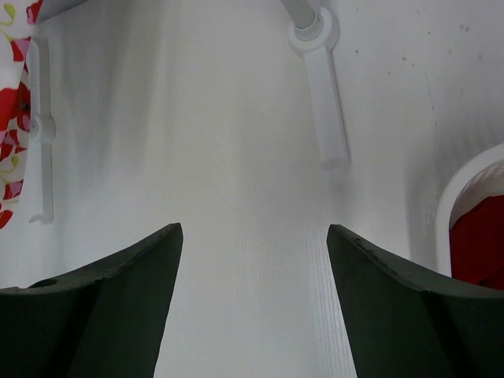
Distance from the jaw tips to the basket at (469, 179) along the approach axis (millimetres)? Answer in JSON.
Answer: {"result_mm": 75}
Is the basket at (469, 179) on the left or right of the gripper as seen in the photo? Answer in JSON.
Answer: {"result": "right"}
